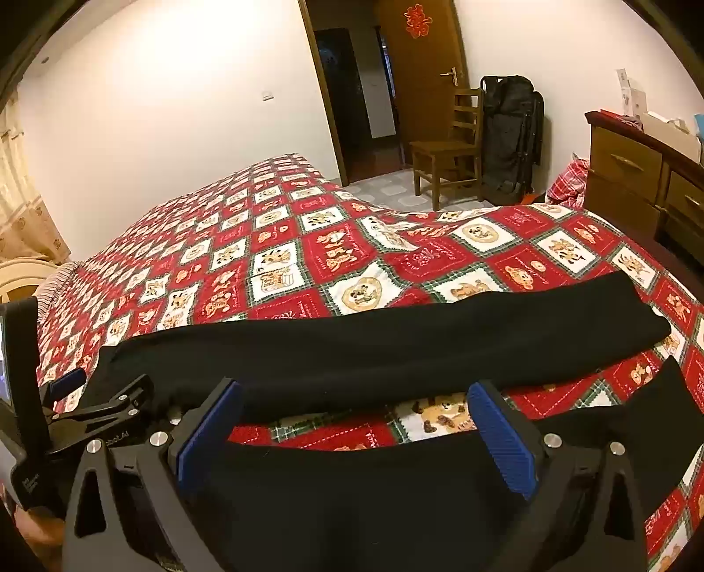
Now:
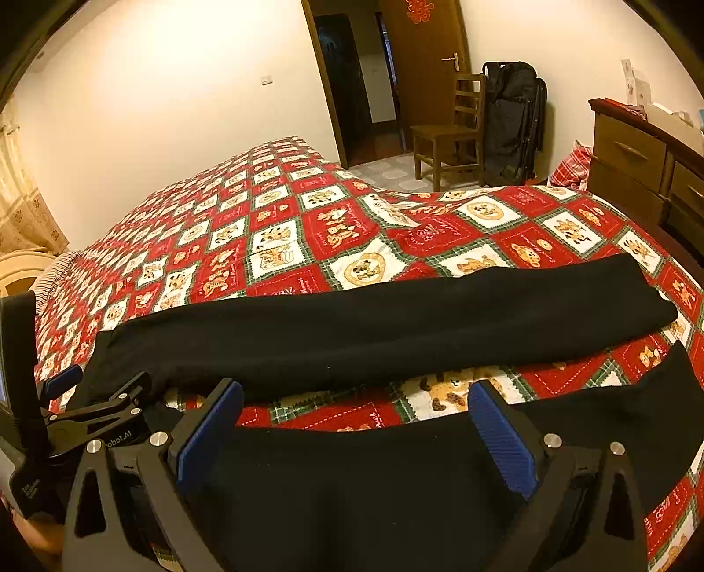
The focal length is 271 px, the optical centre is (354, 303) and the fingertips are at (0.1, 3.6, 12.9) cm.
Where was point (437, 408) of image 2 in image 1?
[428, 429]
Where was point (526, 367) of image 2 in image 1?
[516, 389]
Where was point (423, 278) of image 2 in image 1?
[418, 304]
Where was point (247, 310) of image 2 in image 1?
[248, 332]
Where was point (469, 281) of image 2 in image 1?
[462, 306]
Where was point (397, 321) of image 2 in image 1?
[392, 346]
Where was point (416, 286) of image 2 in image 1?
[412, 311]
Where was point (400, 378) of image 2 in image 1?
[394, 401]
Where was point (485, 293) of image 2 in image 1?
[478, 317]
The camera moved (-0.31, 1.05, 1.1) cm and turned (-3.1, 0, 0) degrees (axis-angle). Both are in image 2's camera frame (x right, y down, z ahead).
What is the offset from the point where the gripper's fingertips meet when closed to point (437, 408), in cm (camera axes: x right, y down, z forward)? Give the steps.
Match in image 1: (428, 429)
Lens distortion: too large to triangulate
Depth by eye ≈ 18.1 cm
Right of the camera ≈ 6.0 cm
Down from the camera ≈ 7.7 cm
Offset = (right, down, depth) - fingertips = (6.0, 7.7, 18.1) - (0.1, 3.6, 12.9) = (5.9, 4.1, 5.2) cm
Is that point where the fingertips would close? no
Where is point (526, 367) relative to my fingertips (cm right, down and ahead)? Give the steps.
Match in image 1: (516, 389)
Lens distortion: too large to triangulate
Depth by eye ≈ 18.1 cm
Right of the camera ≈ 13.8 cm
Down from the camera ≈ 5.1 cm
Offset = (right, down, depth) - fingertips = (13.8, 5.1, 18.1) - (0.1, 3.6, 12.9) = (13.7, 1.5, 5.2) cm
Is that point where the fingertips would close? no
